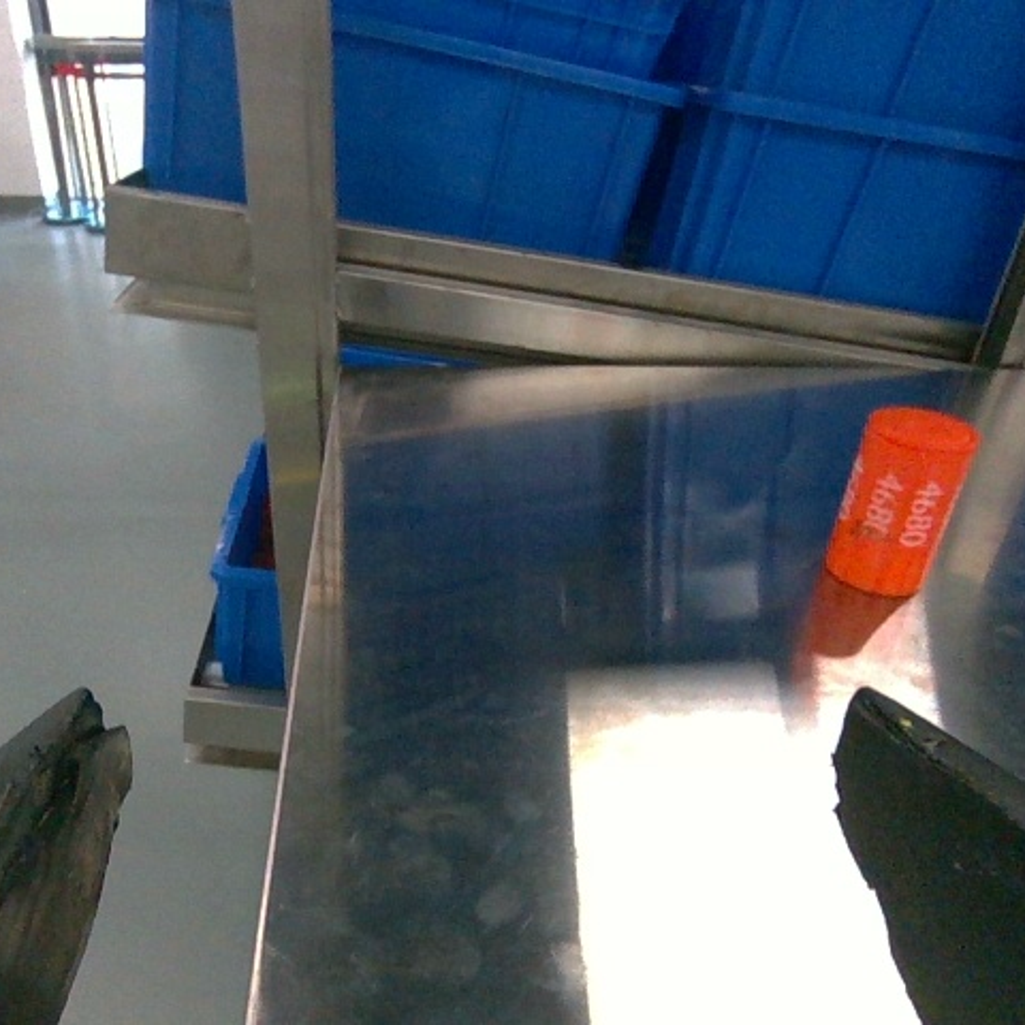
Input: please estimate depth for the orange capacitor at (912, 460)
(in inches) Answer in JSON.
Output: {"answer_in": 15.5}
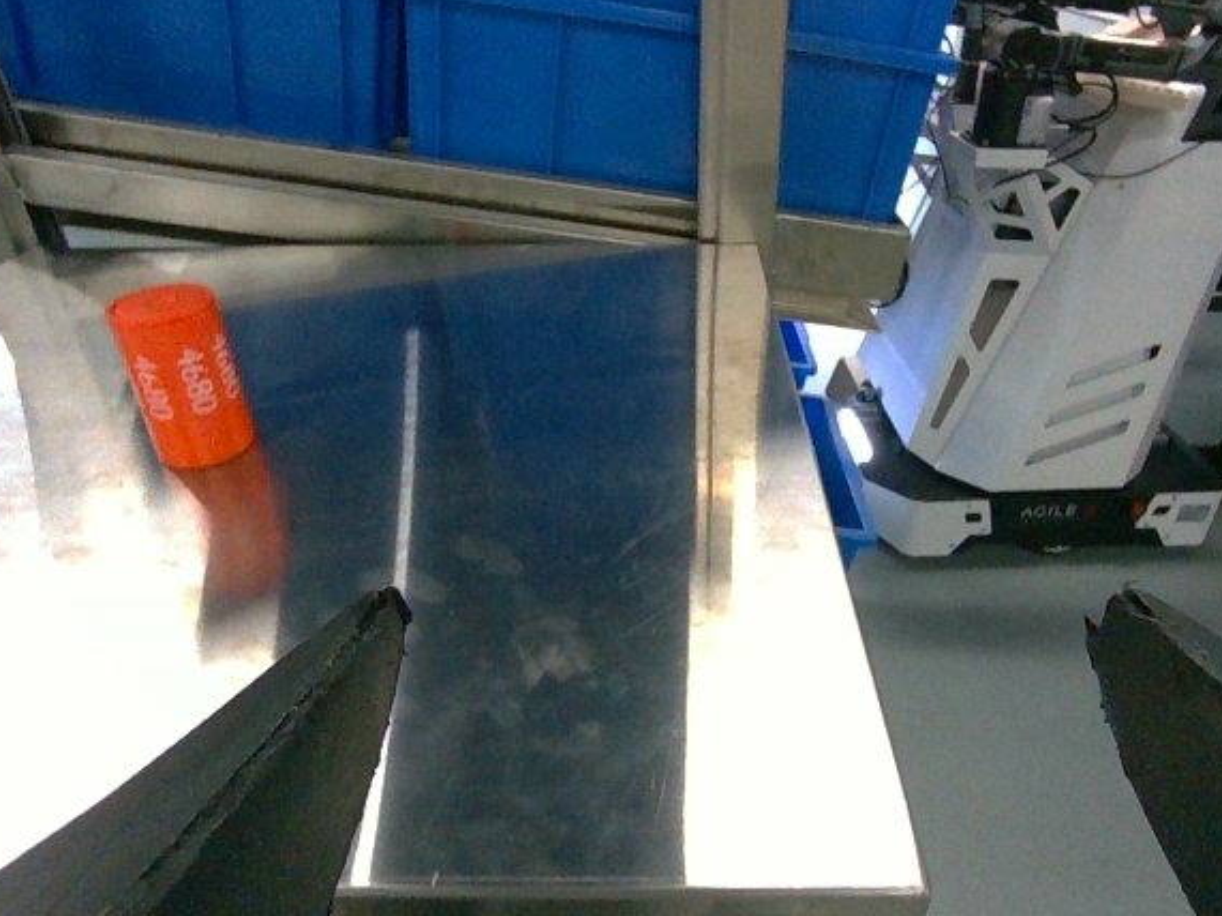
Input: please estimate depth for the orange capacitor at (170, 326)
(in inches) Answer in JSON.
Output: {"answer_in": 15.8}
